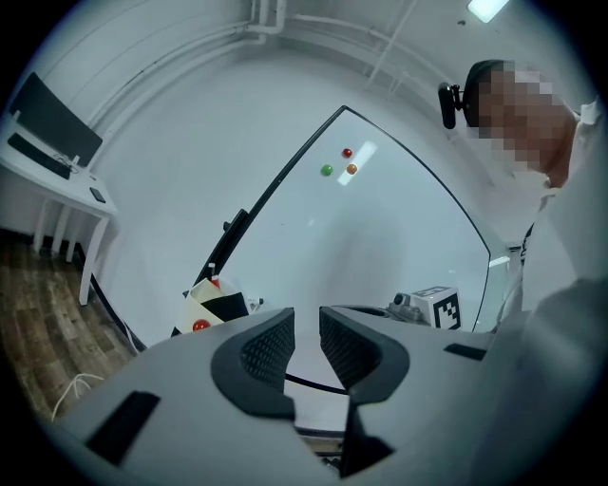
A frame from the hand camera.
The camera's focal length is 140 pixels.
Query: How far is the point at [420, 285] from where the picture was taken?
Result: Its depth is about 14.9 inches.
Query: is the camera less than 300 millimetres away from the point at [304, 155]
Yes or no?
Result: No
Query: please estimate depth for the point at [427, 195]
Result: Maybe 17.0 inches.
